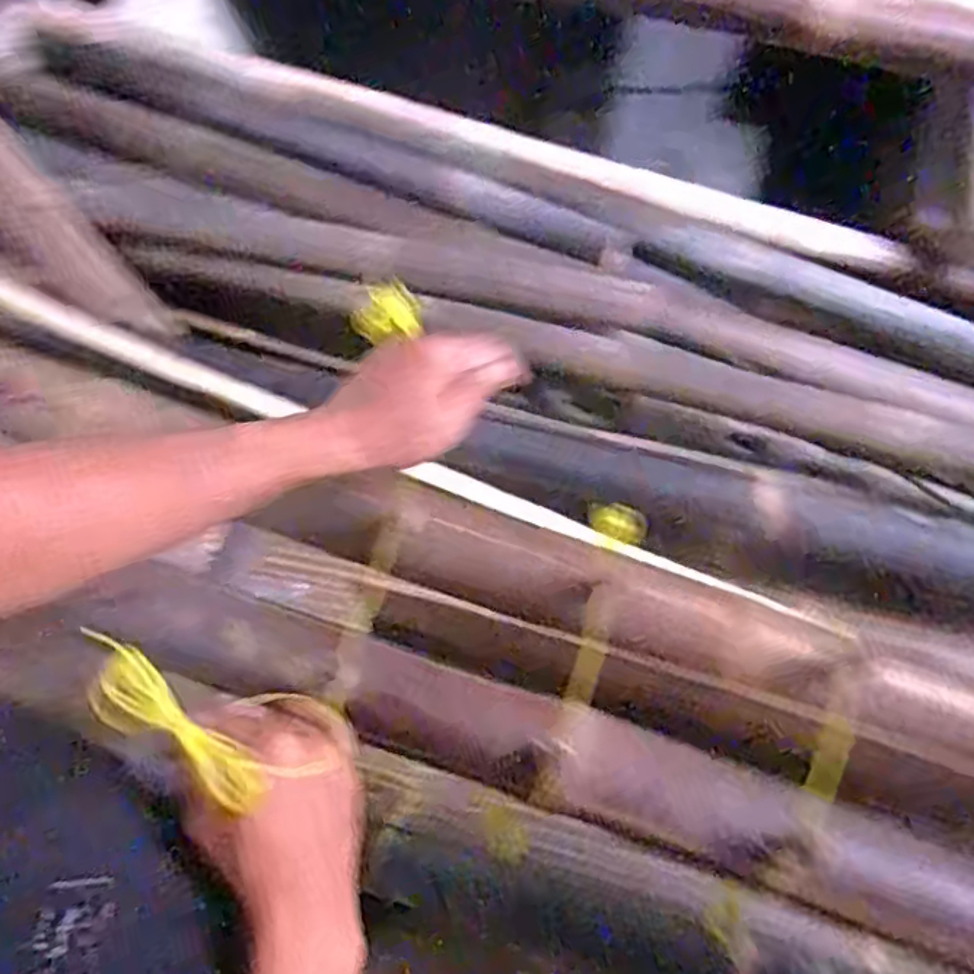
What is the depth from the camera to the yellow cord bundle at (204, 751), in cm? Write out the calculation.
Edges: (94, 679), (354, 760)
Real span parallel to the image plane ≈ 13.5 cm
Span in pixels = √((354 - 94)² + (760 - 679)²) = 272 px
Focal length ≈ 840 px
Distance = focal length × real span / span in pixels = 840 × 13.5 / 272 = 41.7 cm
